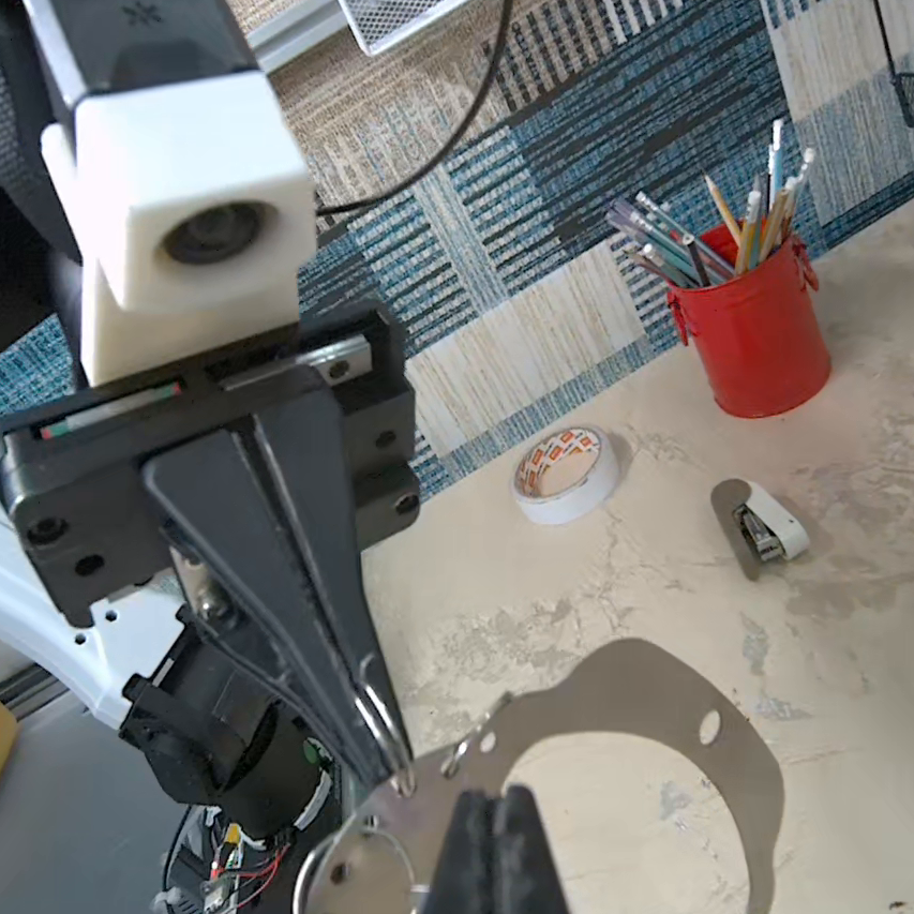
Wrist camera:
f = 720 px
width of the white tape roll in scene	8.4 centimetres
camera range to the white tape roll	59.4 centimetres
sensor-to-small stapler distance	44.8 centimetres
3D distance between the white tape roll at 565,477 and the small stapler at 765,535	18.4 centimetres
